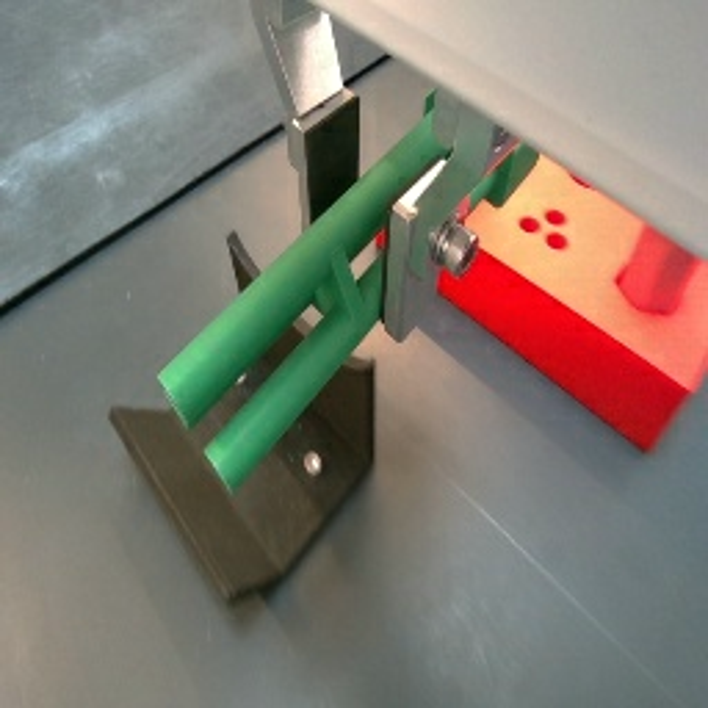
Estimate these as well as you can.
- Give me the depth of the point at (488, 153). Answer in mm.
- about 104 mm
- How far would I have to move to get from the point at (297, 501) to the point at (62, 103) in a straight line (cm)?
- about 34.5 cm
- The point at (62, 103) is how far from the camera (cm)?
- about 37.8 cm
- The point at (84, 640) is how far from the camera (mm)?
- about 227 mm
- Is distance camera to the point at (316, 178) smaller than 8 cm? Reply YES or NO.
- NO
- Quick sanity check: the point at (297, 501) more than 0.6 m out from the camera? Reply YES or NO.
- NO
